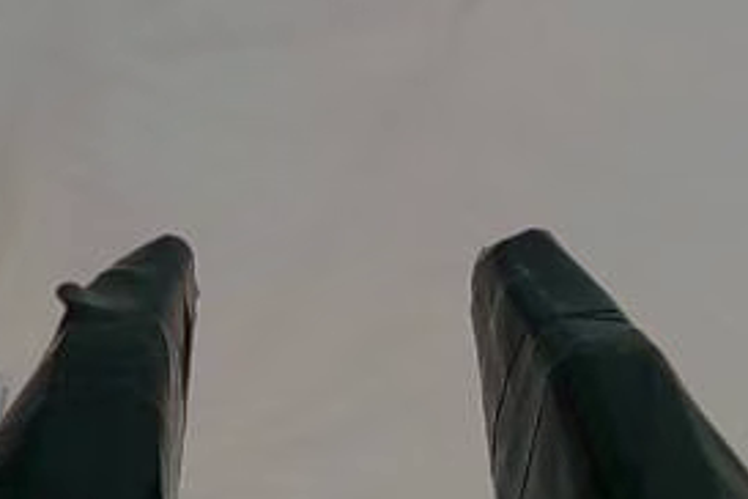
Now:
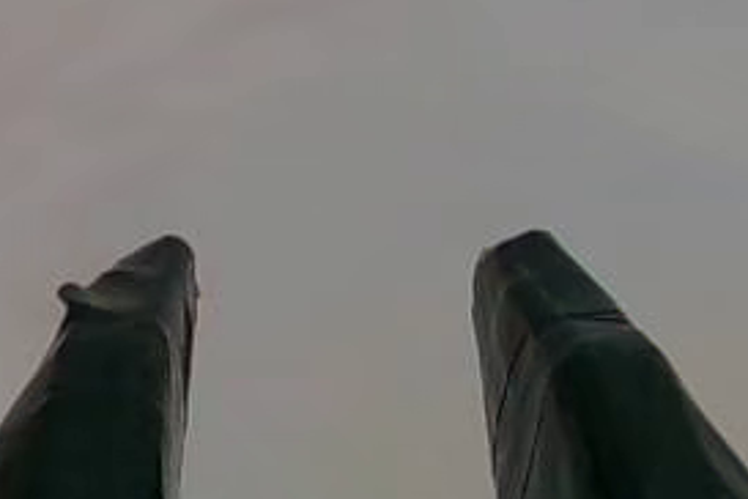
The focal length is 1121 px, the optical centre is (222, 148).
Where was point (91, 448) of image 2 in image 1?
on the gripper
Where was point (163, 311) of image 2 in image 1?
on the gripper
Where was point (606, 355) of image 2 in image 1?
on the gripper
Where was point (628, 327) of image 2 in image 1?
on the gripper
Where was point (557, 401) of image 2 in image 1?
on the gripper
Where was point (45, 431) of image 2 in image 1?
on the gripper
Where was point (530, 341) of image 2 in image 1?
on the gripper
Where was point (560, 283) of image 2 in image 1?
on the gripper
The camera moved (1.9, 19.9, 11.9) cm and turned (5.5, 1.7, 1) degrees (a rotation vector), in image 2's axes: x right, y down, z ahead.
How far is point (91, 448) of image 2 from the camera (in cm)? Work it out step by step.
Same point in image 1: it moves with the camera, so can't triangulate
Depth by eye ~ 7.3 cm
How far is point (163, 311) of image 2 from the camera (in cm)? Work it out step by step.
Same point in image 1: it moves with the camera, so can't triangulate
Depth by eye ~ 8.7 cm
